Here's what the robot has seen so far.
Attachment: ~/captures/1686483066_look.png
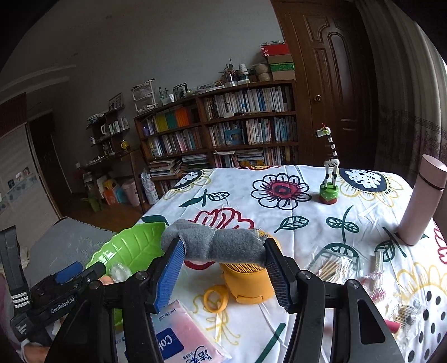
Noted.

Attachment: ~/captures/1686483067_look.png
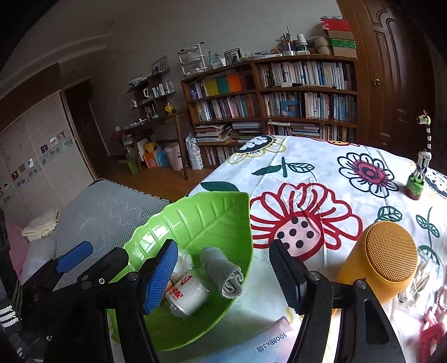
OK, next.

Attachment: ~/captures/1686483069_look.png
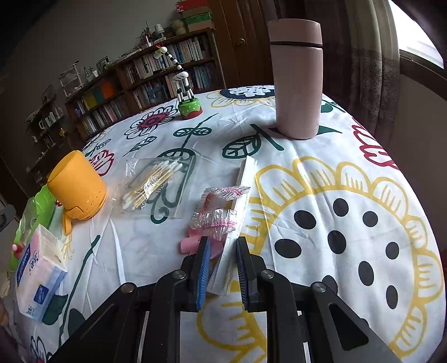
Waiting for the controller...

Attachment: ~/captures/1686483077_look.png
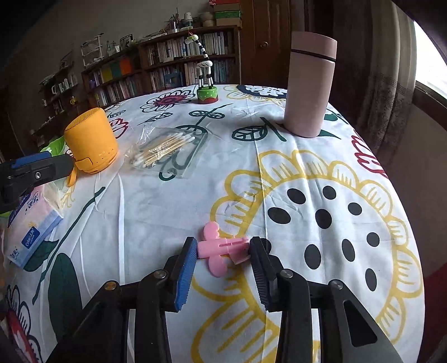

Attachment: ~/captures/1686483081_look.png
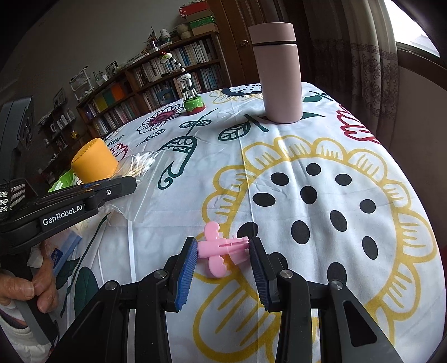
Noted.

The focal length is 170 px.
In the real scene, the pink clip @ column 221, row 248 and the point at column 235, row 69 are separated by 1.56 m, point to point.
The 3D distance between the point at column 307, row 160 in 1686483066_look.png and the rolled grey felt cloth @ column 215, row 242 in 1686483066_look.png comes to 1.47 m.
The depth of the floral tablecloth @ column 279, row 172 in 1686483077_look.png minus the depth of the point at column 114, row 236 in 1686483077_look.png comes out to 0.04 m.
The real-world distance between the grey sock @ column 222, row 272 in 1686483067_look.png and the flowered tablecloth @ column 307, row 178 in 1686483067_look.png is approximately 0.24 m.
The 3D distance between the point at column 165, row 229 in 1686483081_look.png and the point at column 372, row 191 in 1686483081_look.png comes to 0.21 m.
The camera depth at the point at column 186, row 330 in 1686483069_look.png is 0.09 m.
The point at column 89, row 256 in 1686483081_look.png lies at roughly 0.16 m from the camera.
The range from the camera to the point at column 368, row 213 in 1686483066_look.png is 0.26 m.
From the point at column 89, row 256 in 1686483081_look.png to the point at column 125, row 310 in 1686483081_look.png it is 0.16 m.
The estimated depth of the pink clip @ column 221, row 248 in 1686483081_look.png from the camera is 0.12 m.
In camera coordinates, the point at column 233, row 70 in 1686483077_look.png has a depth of 1.10 m.
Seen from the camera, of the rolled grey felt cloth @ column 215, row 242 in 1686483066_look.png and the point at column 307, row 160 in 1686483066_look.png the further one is the point at column 307, row 160 in 1686483066_look.png.
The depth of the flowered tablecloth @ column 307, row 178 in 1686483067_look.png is 0.30 m.
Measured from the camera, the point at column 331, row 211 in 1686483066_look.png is 0.30 m away.
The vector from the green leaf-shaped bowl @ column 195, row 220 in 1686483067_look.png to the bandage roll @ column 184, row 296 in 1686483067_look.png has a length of 0.13 m.
